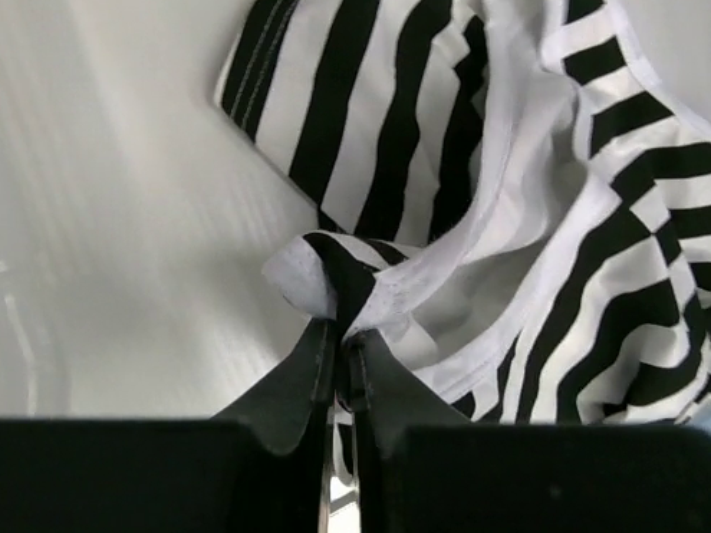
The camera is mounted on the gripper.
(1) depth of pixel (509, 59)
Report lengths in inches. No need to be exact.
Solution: 12 inches
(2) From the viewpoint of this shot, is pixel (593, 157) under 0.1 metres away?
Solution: nope
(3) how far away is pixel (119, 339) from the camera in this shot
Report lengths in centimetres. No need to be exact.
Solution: 25 centimetres
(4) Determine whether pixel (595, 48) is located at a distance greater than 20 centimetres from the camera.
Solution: yep
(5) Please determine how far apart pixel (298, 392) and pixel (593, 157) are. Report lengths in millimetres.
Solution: 283 millimetres
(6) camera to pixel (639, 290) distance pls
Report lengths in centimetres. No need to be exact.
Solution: 28 centimetres
